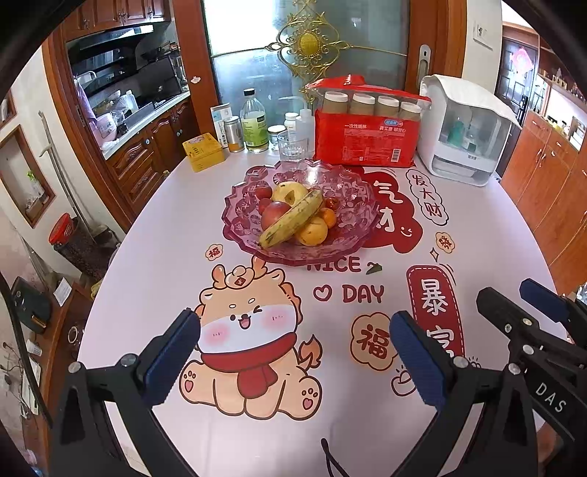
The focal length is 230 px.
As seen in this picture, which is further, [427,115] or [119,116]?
[119,116]

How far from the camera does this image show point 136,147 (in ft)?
3.764

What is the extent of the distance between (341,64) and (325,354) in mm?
729

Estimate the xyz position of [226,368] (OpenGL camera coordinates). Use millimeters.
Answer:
(-95, -173, -283)

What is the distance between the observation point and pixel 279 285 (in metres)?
0.365

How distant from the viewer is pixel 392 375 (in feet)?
0.857

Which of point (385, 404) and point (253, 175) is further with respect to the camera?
point (253, 175)

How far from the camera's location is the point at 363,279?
362 millimetres

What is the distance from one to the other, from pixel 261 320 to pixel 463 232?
473 millimetres

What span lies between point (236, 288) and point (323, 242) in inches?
6.72

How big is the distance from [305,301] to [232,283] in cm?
12.8

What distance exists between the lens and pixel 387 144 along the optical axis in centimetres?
50.2

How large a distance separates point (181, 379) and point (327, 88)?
2.096ft

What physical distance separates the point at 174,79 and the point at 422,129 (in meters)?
2.014

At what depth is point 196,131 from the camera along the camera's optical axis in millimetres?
1859

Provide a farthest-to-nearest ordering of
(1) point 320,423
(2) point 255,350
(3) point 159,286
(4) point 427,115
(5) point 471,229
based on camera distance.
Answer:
(4) point 427,115, (5) point 471,229, (3) point 159,286, (2) point 255,350, (1) point 320,423

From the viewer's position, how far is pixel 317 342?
0.995ft

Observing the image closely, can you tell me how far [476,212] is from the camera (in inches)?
17.65

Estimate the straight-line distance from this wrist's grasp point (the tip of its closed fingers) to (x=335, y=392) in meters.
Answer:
0.211

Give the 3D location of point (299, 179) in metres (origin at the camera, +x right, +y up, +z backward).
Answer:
(0.015, 0.150, -0.476)

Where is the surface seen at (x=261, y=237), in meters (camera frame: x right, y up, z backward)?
(-0.046, 0.016, -0.339)

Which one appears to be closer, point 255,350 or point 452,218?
point 255,350

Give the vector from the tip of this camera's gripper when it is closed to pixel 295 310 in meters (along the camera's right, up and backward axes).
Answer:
(0.005, -0.060, -0.206)

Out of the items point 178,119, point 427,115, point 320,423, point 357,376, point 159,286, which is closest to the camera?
point 320,423

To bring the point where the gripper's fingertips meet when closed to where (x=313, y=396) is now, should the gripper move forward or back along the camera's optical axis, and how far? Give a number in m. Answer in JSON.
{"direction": "forward", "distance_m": 0.125}

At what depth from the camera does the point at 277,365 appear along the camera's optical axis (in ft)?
0.936

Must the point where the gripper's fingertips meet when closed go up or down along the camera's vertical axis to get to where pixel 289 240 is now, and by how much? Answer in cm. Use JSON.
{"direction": "up", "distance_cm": 4.9}
